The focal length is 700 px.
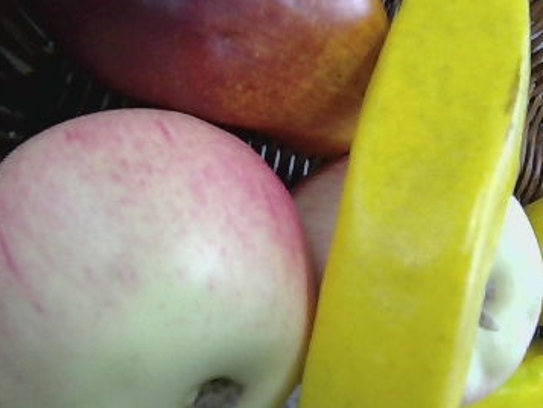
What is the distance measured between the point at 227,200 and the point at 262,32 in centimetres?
4.3

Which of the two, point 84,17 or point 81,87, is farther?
point 81,87

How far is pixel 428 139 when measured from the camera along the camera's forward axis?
0.141 meters

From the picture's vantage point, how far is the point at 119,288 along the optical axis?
134 millimetres

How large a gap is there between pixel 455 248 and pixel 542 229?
13.3cm

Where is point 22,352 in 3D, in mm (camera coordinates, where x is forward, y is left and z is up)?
(137, 48, -29)

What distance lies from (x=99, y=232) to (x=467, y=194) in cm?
7.1

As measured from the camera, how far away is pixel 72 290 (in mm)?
134

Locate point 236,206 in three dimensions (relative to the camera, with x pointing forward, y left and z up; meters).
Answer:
(0.147, 0.007, 0.000)

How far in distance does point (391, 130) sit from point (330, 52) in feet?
0.122

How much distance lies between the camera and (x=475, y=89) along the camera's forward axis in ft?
0.467

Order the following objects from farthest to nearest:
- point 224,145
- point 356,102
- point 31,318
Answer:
point 356,102
point 224,145
point 31,318

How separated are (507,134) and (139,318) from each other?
8.1cm

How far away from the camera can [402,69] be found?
147 millimetres

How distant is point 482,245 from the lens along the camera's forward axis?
13.6 centimetres

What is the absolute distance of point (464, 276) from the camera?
13.4 centimetres

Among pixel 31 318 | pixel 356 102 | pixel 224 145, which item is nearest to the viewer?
pixel 31 318

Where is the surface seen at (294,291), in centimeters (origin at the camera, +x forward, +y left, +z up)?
(15.0, -0.5, -1.9)

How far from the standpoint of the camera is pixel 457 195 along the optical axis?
0.136 m

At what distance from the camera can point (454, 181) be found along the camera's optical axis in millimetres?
137

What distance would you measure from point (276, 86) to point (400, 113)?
1.53 inches

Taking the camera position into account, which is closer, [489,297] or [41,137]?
[41,137]
